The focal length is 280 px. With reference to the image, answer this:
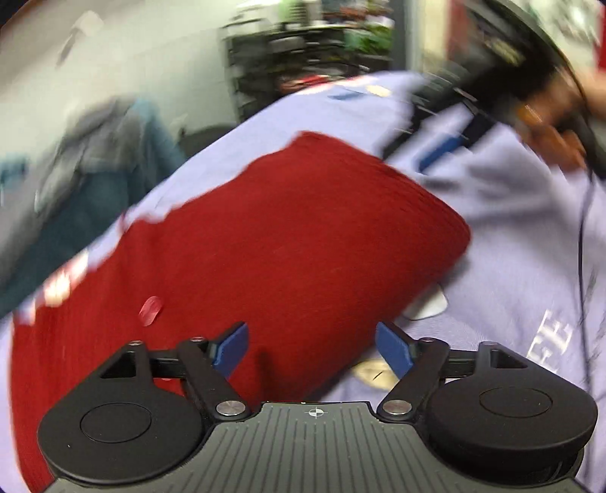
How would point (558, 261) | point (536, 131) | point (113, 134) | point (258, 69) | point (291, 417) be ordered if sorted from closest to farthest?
1. point (291, 417)
2. point (536, 131)
3. point (558, 261)
4. point (113, 134)
5. point (258, 69)

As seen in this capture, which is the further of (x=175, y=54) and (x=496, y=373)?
(x=175, y=54)

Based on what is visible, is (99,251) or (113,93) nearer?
(99,251)

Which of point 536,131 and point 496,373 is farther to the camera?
point 536,131

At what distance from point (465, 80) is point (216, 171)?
0.322m

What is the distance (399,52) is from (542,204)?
194.0cm

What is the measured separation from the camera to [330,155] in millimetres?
278

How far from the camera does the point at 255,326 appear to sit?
19.1 cm

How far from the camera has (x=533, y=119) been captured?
141 mm

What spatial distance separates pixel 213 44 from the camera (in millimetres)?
986

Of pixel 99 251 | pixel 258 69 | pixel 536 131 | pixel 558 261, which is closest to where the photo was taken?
pixel 536 131

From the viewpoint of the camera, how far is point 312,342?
0.586 ft

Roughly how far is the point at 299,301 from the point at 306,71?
0.970 meters

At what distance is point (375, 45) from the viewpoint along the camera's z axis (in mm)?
1871

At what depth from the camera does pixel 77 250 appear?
60.4 cm

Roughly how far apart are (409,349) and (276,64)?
0.992 m

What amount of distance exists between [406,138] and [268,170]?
6.34 inches

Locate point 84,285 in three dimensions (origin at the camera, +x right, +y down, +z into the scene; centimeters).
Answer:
(-28.4, 3.3, 26.5)

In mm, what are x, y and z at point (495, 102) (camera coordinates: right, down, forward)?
(137, -117, 158)

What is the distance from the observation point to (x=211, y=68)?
3.505ft

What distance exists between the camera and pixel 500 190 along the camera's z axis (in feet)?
0.873

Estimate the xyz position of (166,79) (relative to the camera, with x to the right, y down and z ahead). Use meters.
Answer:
(-0.678, -0.818, 0.980)
